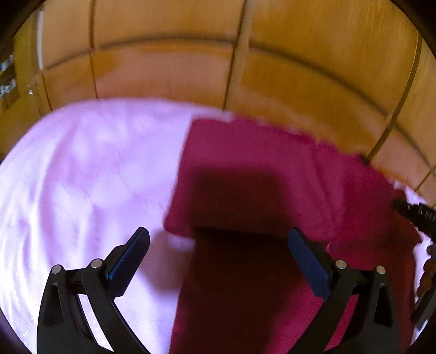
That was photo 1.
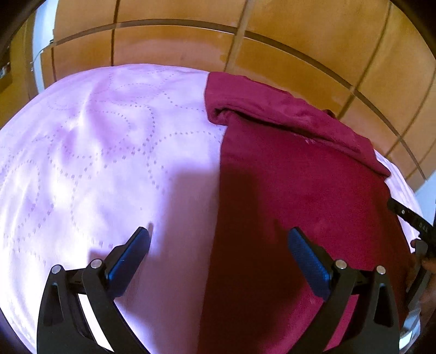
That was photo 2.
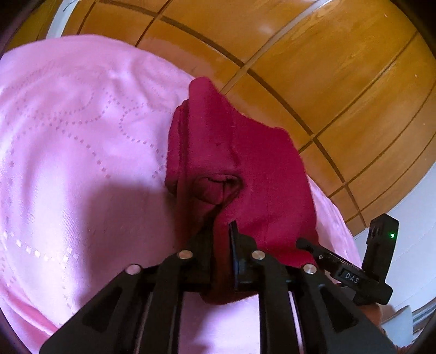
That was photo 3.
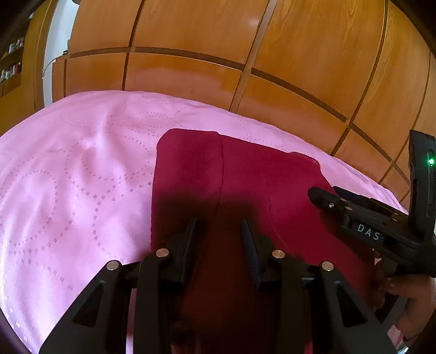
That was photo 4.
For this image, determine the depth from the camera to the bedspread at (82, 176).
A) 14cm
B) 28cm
A)

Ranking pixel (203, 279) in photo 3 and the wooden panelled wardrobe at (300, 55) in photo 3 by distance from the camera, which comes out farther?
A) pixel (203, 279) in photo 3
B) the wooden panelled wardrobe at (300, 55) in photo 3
B)

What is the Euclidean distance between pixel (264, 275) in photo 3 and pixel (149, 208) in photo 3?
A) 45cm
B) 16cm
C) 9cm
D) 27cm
C)

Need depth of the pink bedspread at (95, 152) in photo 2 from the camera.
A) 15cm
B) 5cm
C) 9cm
A)

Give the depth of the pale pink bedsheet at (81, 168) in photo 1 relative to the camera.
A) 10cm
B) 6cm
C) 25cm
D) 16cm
D)

